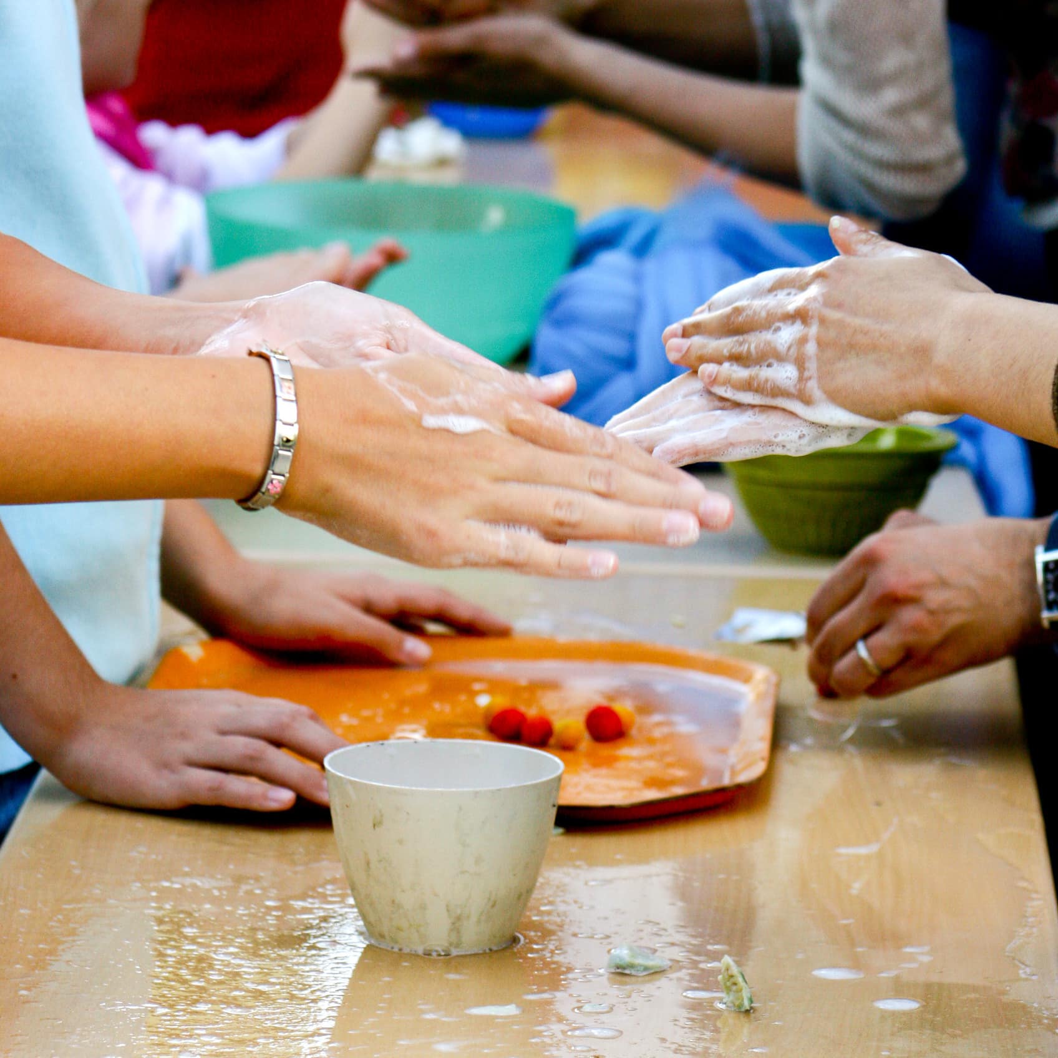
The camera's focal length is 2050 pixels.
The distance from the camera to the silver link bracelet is 0.92 m.
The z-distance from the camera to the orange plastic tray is 1.28 m.
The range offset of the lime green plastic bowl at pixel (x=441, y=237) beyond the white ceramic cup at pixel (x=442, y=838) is 0.93 m.
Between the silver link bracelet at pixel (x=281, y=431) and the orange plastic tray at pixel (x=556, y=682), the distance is 0.41 m.
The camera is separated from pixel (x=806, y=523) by 1.59 m.
